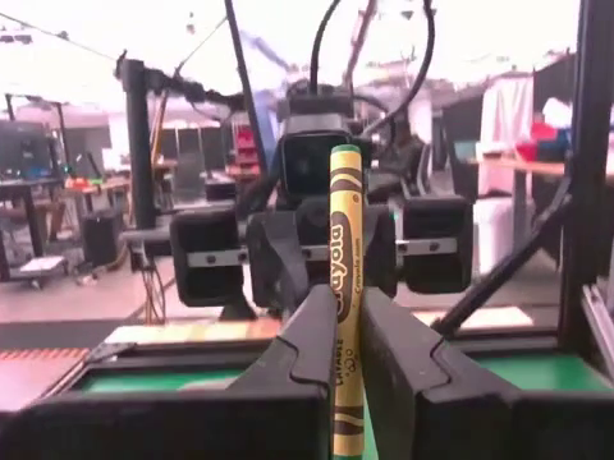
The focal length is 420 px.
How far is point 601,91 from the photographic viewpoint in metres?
0.53

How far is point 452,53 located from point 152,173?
396.8 cm

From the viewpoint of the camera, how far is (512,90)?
11.339 ft

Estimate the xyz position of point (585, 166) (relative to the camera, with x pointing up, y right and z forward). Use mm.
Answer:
(85, 373, 548)

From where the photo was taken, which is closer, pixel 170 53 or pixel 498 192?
pixel 498 192

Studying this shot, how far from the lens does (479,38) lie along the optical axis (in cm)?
397.1

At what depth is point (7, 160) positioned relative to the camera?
3582 mm

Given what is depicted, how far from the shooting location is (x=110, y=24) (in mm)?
4130

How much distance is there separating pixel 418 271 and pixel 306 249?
7.5cm

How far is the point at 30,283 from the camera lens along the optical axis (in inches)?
151.10

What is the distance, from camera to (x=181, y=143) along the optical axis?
4.85 m

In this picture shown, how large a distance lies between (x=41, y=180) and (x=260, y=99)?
12.364ft

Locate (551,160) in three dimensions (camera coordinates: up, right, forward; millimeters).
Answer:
(387, 1362, 2279)

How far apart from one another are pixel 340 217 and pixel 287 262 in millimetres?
110

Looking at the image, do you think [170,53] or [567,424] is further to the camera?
[170,53]

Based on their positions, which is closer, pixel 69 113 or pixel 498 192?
pixel 498 192

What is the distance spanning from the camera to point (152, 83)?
96.3 centimetres
